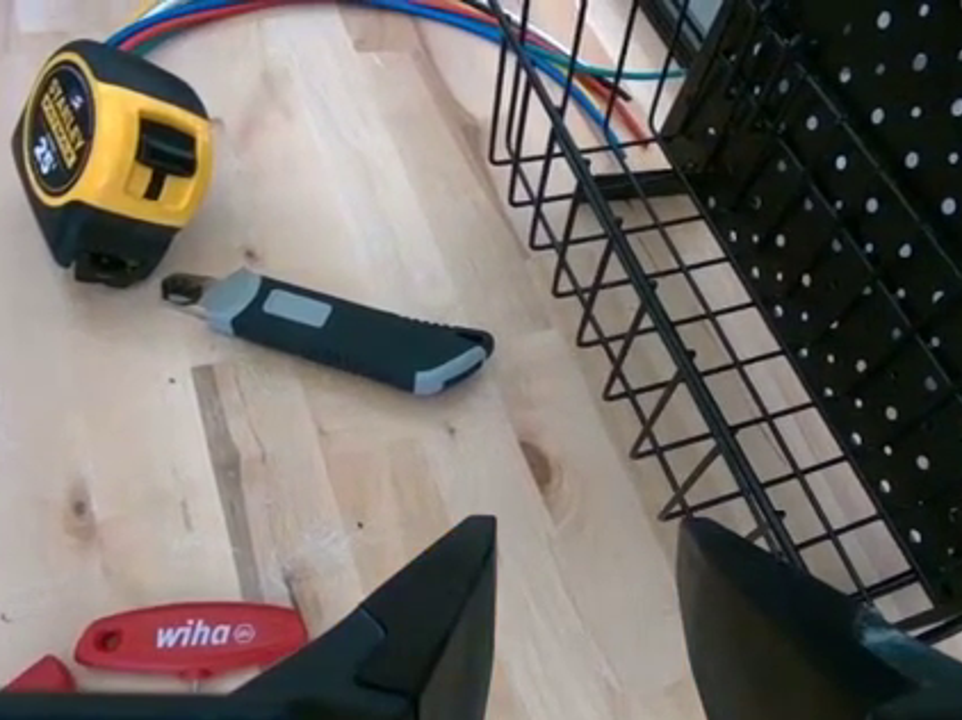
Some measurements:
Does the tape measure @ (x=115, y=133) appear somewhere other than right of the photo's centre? yes
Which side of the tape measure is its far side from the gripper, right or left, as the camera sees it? left
